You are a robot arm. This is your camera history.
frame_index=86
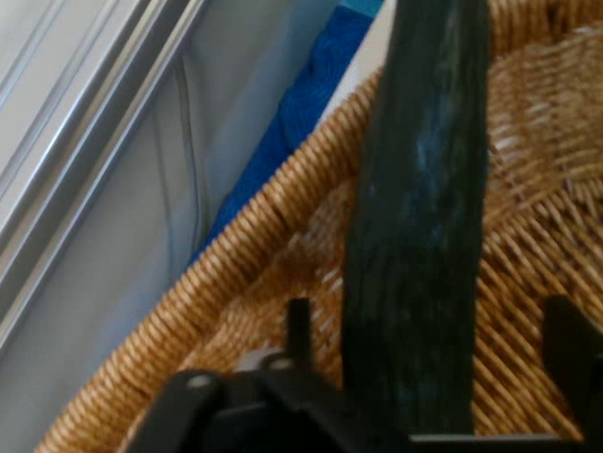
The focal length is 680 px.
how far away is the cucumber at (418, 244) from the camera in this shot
168 mm.
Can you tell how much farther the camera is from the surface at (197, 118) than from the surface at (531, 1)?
401 mm.
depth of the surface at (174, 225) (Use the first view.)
621 mm.
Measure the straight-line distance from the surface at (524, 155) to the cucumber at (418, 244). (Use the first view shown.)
88 mm.
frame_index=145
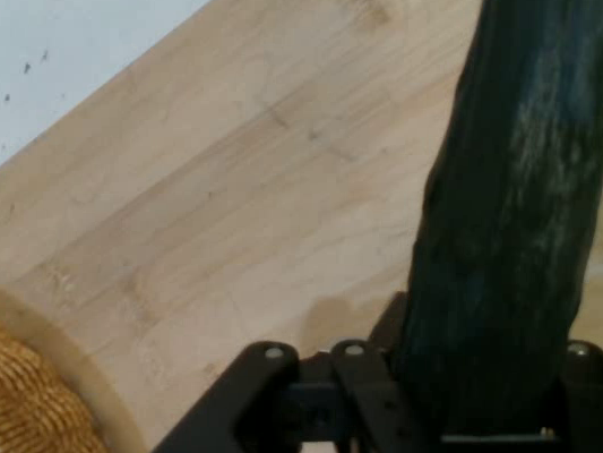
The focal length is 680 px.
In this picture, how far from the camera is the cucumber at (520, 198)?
109 mm.
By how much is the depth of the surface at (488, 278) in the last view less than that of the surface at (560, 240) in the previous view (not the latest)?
125 mm.
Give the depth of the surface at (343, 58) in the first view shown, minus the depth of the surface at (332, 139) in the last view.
327 mm.
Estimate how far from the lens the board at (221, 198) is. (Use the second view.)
269 mm.
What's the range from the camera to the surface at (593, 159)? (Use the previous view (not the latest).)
236 mm.
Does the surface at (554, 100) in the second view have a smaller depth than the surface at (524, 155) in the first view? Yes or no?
Yes.
